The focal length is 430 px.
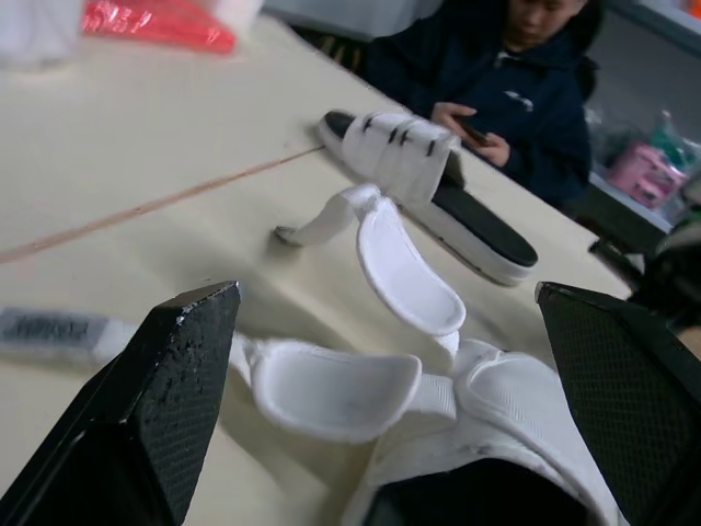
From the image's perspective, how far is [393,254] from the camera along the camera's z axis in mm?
204

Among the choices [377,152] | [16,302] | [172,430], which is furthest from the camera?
[377,152]

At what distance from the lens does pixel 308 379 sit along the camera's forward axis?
176mm

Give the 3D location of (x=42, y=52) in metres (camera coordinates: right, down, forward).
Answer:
(-0.198, -0.134, 0.270)

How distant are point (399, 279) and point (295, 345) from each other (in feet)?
0.181

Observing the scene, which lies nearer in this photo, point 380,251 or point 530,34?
point 380,251

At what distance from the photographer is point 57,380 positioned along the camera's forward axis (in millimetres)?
139

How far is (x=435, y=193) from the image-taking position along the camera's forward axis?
0.389 meters

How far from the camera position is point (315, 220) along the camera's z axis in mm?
236

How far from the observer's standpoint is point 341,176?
1.219ft

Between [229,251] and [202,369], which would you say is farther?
[229,251]

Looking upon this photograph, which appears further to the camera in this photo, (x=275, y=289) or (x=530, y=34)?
(x=530, y=34)

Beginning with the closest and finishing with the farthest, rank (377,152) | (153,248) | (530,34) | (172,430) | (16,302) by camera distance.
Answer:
(172,430), (16,302), (153,248), (377,152), (530,34)

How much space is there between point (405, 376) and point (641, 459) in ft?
0.331

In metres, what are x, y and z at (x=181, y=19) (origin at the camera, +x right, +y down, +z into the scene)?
(-0.167, -0.237, 0.415)

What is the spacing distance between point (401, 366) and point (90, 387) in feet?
0.411

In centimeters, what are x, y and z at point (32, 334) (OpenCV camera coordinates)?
(-11.0, 2.5, 14.5)

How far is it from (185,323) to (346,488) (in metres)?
0.119

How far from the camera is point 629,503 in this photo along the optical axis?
0.224 feet

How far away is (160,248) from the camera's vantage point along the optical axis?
0.207 metres

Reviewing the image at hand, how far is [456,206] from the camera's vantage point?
39.4 cm

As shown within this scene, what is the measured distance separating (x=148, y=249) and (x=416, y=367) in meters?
0.135

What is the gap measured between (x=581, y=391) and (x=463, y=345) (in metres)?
0.129
